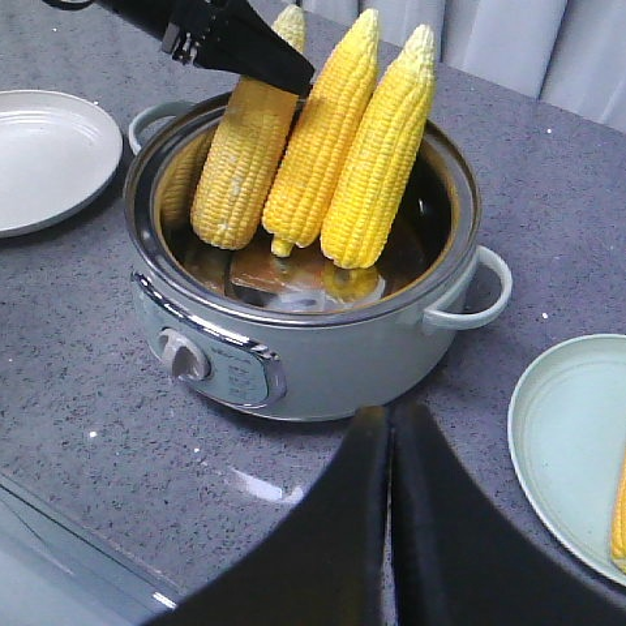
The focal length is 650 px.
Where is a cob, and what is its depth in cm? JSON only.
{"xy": [300, 194], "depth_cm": 47.1}
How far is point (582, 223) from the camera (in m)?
0.643
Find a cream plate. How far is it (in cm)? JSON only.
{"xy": [48, 144], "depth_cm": 62.3}
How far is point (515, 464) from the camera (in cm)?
43.7
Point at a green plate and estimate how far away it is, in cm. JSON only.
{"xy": [575, 397], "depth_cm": 50.0}
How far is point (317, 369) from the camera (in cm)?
39.6
